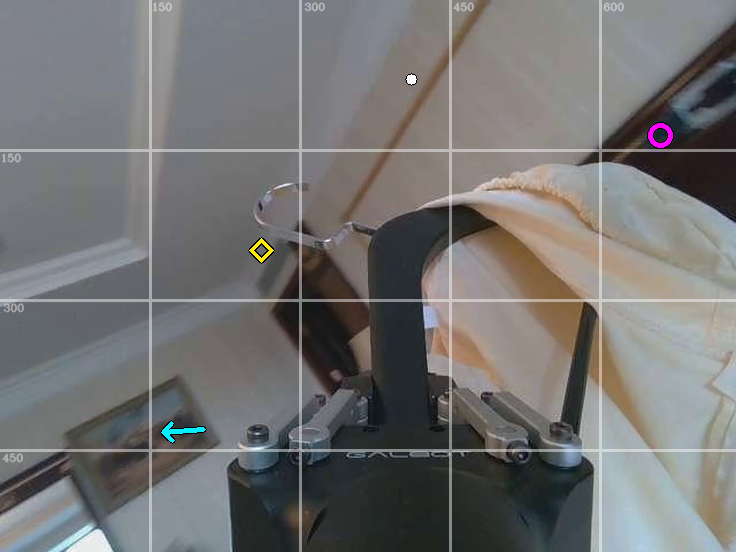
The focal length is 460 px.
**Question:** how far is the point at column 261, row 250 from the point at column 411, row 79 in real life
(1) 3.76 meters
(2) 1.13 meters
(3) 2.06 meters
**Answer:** (3)

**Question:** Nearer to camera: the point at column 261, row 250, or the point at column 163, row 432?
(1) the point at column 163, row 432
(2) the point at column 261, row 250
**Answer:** (1)

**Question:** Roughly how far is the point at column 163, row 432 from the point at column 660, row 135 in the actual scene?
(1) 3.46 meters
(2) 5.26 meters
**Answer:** (1)

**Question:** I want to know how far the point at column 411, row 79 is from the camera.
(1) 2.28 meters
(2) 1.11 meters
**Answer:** (1)

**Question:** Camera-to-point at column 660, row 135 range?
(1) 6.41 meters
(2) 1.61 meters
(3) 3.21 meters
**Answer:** (2)

